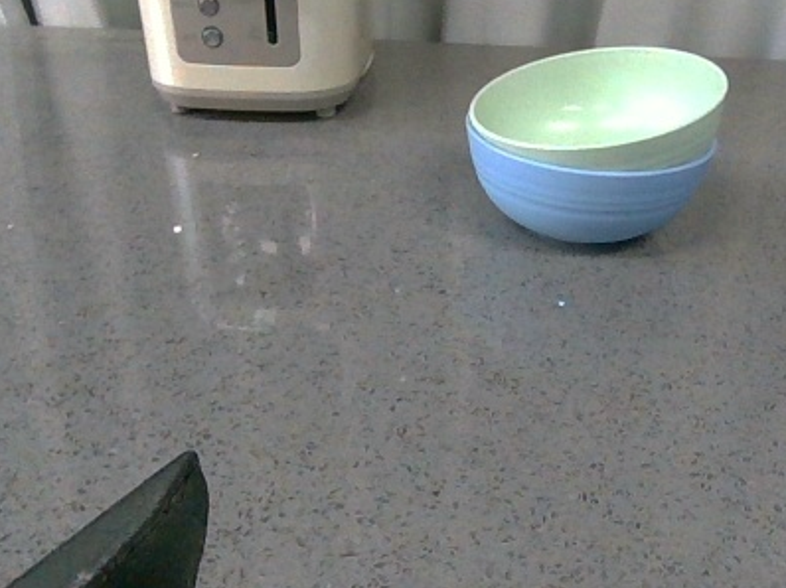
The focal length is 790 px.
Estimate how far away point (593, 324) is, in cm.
36.4
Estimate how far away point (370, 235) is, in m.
0.43
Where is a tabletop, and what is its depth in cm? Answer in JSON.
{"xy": [417, 405], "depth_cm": 30.9}
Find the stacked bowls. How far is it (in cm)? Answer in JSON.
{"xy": [597, 150], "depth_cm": 37.0}
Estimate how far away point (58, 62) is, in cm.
69.1
